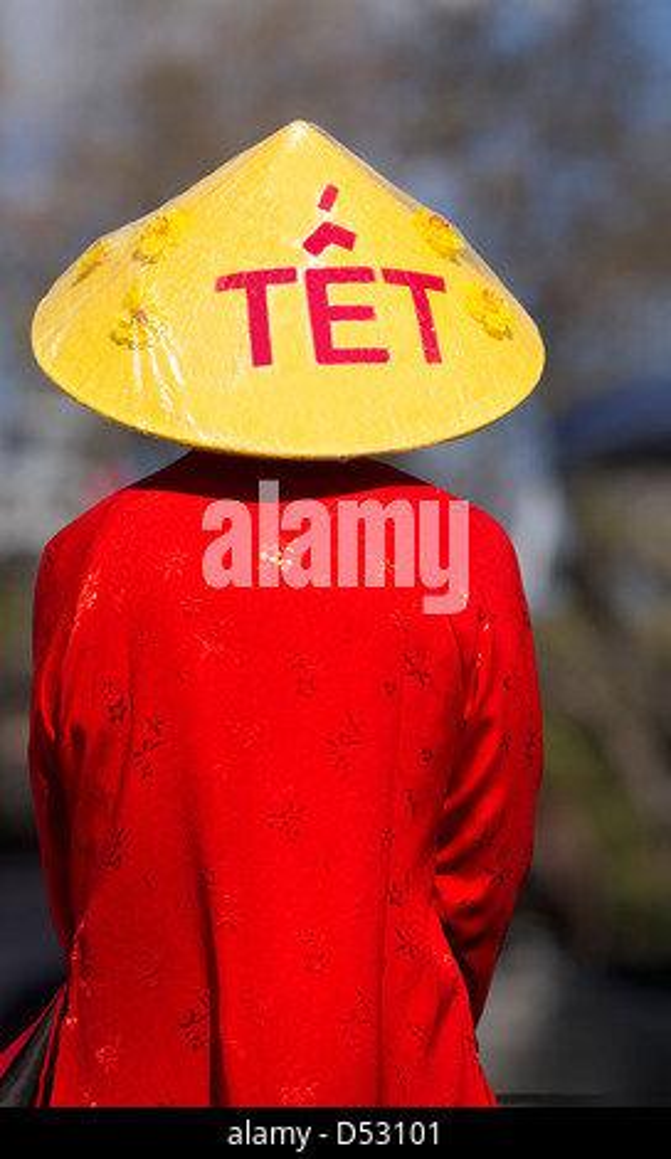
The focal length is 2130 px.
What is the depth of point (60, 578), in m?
1.768
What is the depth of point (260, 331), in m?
1.711
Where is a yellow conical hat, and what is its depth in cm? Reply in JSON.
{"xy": [289, 314], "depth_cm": 171.3}
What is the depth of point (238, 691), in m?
1.703
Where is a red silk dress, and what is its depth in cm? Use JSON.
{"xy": [277, 802], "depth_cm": 170.6}
